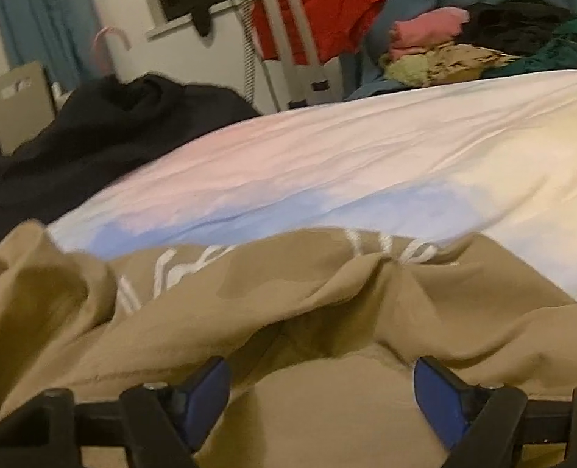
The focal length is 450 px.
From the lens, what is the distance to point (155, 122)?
1.912 feet

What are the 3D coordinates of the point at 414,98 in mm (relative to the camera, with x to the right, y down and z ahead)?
(161, -178, 554)

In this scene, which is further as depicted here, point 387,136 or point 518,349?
point 387,136

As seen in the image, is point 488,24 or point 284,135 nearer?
point 284,135

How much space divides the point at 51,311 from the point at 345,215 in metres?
0.220

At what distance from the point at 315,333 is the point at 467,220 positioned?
0.560 ft

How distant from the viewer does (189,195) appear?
19.18 inches

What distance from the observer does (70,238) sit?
0.482 meters

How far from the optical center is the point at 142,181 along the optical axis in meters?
0.557

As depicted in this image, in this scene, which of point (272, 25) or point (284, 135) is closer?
point (284, 135)

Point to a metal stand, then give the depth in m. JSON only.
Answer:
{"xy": [273, 12], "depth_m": 0.982}

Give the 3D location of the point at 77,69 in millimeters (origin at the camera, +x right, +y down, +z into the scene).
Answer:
(-901, -702, 1676)

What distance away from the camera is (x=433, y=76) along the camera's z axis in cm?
107.0

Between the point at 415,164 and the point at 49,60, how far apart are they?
182.6 cm

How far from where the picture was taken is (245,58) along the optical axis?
1598 millimetres

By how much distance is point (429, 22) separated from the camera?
3.857ft

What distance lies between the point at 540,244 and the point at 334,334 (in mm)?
173

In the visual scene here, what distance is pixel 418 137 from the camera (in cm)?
44.0
